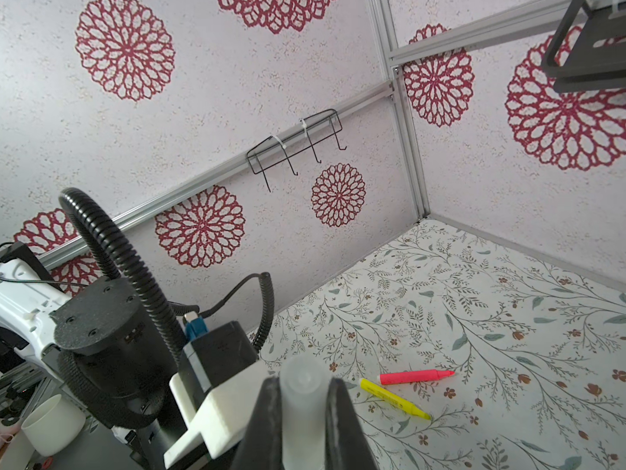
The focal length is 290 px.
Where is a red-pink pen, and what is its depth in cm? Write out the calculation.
Location: (433, 374)
Endpoints: (379, 379), (454, 373)
Span in the image = √((454 - 379)² + (379 - 373)²) = 75 px
Real span ≈ 11.9 cm
Depth = focal length · real span / span in the image = 290 · 11.9 / 75 = 46.0 cm
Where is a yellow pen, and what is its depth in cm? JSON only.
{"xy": [366, 385], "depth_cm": 49.8}
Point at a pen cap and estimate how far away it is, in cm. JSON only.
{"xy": [303, 376], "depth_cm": 8.3}
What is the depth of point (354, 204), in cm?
84.5
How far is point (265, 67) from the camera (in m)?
0.661
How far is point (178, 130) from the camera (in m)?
0.635
